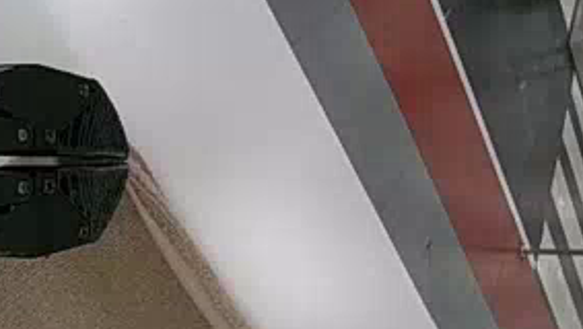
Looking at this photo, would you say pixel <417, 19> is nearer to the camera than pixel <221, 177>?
No

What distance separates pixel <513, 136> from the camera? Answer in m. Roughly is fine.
3.5

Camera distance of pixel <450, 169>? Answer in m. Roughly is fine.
2.6

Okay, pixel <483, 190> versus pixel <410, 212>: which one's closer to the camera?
pixel <410, 212>

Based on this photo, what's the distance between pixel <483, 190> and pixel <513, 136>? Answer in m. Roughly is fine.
0.9

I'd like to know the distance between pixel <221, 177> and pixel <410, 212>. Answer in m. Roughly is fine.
1.9

